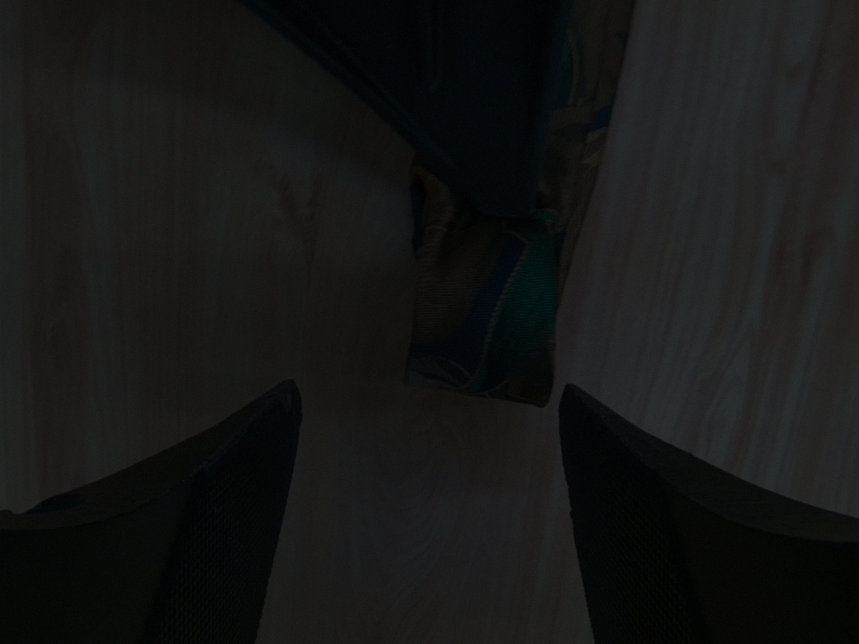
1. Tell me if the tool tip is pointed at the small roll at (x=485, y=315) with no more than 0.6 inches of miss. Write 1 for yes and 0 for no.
0
